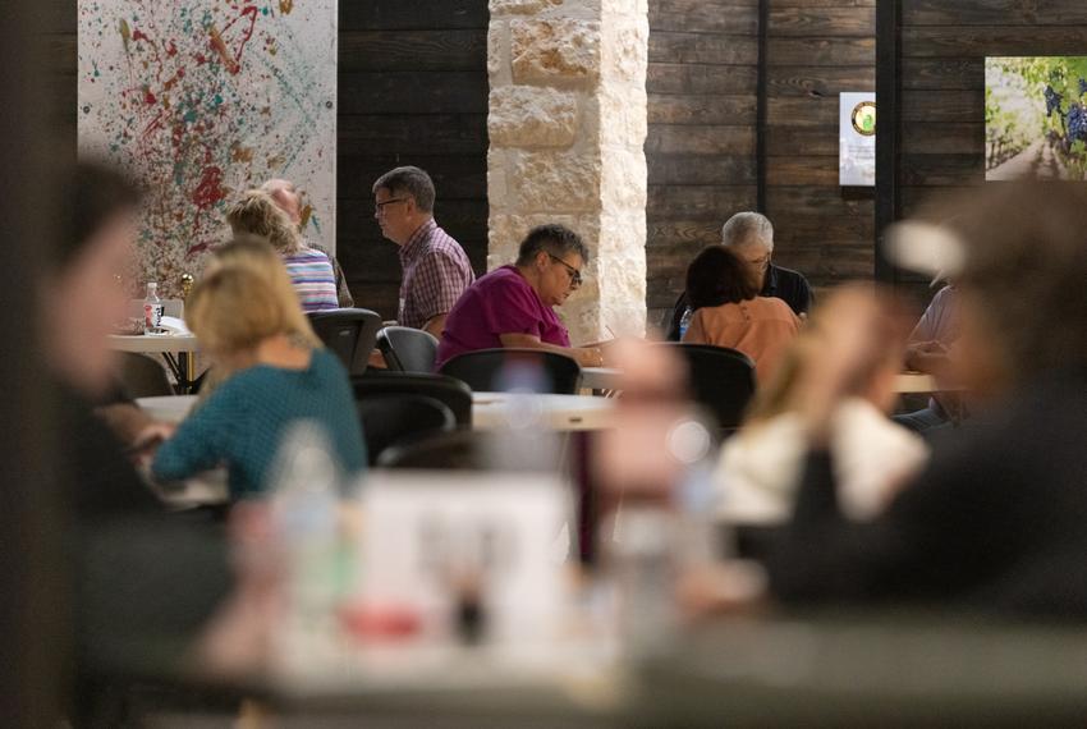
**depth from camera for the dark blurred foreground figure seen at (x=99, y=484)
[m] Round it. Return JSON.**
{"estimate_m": 3.9}

